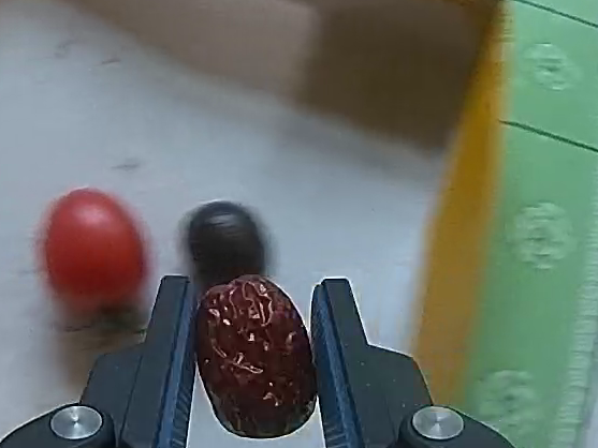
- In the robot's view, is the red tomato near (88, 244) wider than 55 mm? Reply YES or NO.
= NO
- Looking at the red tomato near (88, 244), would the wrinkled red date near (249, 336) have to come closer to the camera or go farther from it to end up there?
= farther
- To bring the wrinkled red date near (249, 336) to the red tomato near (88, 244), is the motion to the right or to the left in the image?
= left
